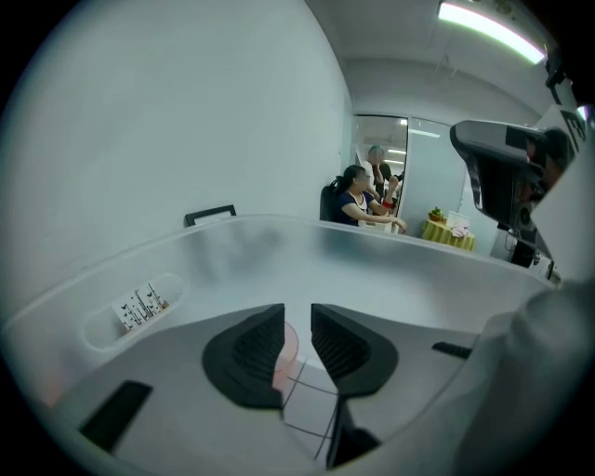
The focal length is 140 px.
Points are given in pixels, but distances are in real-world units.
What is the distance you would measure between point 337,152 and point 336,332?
1.590 meters

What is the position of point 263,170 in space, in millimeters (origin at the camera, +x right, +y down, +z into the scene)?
(-133, -243, 485)

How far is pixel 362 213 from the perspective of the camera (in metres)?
1.060

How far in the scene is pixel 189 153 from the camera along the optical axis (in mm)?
248

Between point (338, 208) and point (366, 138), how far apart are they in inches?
70.41

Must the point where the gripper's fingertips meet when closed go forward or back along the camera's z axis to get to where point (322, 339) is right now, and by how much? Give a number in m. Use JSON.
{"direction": "back", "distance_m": 0.021}

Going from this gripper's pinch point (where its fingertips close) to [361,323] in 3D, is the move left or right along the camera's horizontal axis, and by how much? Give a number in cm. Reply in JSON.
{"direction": "right", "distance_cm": 2.8}

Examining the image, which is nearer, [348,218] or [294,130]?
[294,130]

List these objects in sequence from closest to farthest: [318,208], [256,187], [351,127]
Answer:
[256,187], [318,208], [351,127]

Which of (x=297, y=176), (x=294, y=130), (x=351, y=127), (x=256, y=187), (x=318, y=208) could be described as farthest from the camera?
(x=351, y=127)

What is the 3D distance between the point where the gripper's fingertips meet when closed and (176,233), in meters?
0.336

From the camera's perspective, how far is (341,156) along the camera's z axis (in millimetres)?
1455

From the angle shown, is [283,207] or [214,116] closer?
[214,116]

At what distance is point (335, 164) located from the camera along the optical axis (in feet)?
4.252

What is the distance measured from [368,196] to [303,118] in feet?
3.110

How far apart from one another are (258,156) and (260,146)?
3.9cm

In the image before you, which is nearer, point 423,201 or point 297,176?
point 297,176

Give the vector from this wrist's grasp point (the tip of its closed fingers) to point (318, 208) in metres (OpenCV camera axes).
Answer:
(0.145, -0.272, 0.996)

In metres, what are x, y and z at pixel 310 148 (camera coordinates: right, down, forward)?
(0.071, -0.536, 0.773)

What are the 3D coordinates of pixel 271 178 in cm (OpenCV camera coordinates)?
(-11.1, -23.1, 53.8)

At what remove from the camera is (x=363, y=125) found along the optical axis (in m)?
1.861

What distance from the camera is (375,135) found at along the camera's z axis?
72.86 inches

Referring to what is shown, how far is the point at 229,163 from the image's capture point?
35.4cm

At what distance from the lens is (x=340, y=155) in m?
1.413

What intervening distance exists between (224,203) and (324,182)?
92.6cm

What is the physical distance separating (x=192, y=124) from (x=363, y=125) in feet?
8.584

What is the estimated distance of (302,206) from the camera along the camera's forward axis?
0.843m
